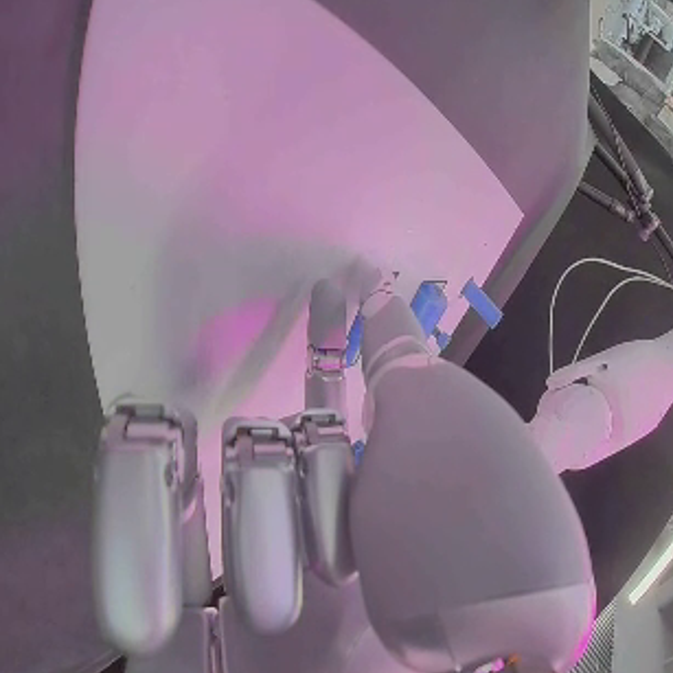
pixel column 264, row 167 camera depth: 8 centimeters.
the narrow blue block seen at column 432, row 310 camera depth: 17 centimeters.
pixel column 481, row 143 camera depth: 15 centimeters.
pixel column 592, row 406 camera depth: 25 centimeters.
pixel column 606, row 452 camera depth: 24 centimeters.
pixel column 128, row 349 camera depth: 8 centimeters.
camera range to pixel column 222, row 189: 8 centimeters.
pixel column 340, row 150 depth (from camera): 10 centimeters.
